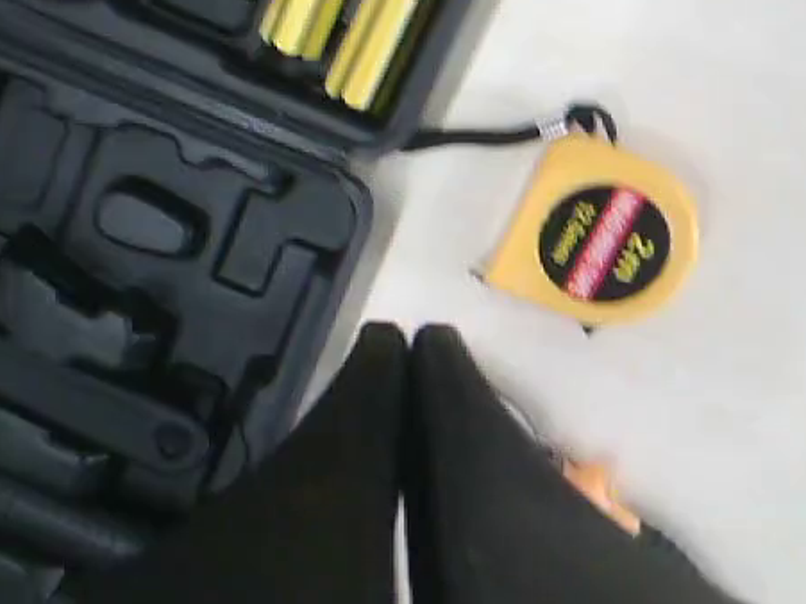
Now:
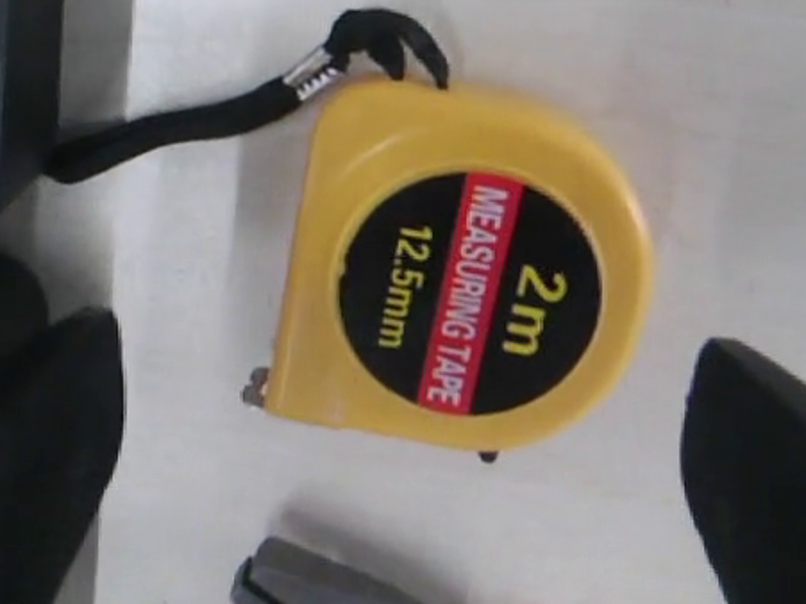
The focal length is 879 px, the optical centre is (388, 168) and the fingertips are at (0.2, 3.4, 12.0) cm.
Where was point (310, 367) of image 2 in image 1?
[515, 262]
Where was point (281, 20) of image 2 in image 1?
[537, 96]
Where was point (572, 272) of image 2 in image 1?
[657, 242]
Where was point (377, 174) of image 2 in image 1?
[575, 177]
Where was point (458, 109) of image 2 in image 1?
[620, 156]
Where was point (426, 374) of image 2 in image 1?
[572, 278]
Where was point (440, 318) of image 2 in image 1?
[587, 252]
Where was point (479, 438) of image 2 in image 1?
[588, 316]
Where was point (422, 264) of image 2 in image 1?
[585, 225]
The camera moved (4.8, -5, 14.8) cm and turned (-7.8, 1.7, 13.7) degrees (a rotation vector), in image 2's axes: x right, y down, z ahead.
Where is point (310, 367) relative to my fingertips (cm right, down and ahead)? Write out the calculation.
Match in image 1: (515, 262)
Lens distortion: small
With the camera's turn undone = (515, 262) rotated by (7.8, -1.7, -13.7) degrees = (493, 114)
Disparity in y = 114 - 367 = -253 px
Pixels from centre = 114 - 168 = -54 px
Depth = (focal length * move down - pixels from centre * move ahead) / disparity = (879 * (-5) - (-54) * 14.8) / (-253) = (-4395 - (-799.2)) / (-253) = -3595.8 / (-253) = 14.2 cm
Right of the camera = (x - centre x) * depth / focal length = (310 - 388) * 14.2 / 879 = -1.3 cm
Down from the camera = (y - centre y) * depth / focal length = (367 - 168) * 14.2 / 879 = 3.2 cm
From the fingertips = (right, down, depth) - fingertips = (-1.3, 3.2, 14.2) - (0.2, 3.4, 12.0) = (-1.5, -0.2, 2.2) cm
If I closed now, would that point be between the fingertips? no
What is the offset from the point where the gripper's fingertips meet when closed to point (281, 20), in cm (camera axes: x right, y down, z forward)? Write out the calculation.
Match in image 1: (537, 96)
Lens distortion: small
With the camera's turn undone = (537, 96) rotated by (7.8, -1.7, -13.7) degrees = (478, -56)
Disparity in x = 478 - 281 = 197 px
Pixels from centre = 478 - 388 = 90 px
Depth = (focal length * move right - pixels from centre * move ahead) / disparity = (879 * 4.8 - 90 * 14.8) / 197 = (4219.2 - 1332) / 197 = 2887.2 / 197 = 14.7 cm
Right of the camera = (x - centre x) * depth / focal length = (281 - 388) * 14.7 / 879 = -1.8 cm
Down from the camera = (y - centre y) * depth / focal length = (20 - 168) * 14.7 / 879 = -2.5 cm
From the fingertips = (right, down, depth) - fingertips = (-1.8, -2.5, 14.7) - (0.2, 3.4, 12.0) = (-2.0, -5.9, 2.7) cm
If I closed now, would that point be between the fingertips? no
